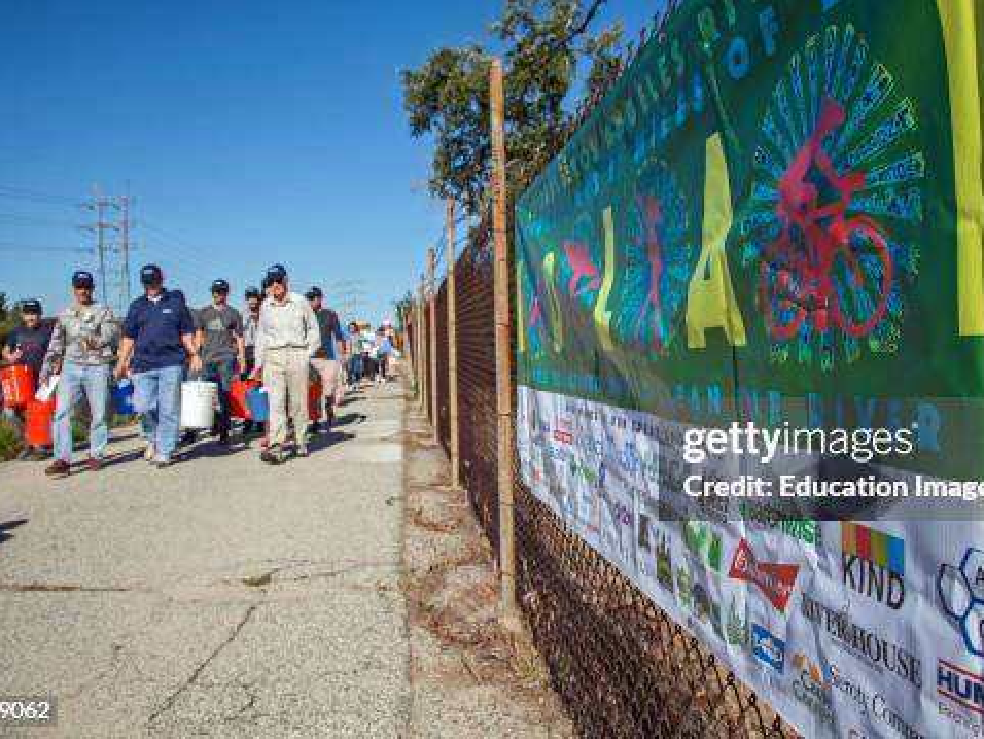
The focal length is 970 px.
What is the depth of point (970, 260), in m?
2.218
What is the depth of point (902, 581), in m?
2.321
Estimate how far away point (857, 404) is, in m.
2.387
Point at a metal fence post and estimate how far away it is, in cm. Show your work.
Location: (505, 342)
Edges: (497, 62), (509, 626)
Size in pixels = sqrt((509 - 497)^2 + (626 - 62)^2) = 564 px
Real size ≈ 252.3 cm
Depth = focal length * real size / size in pixels = 970 * 252.3 / 564 = 433.9 cm
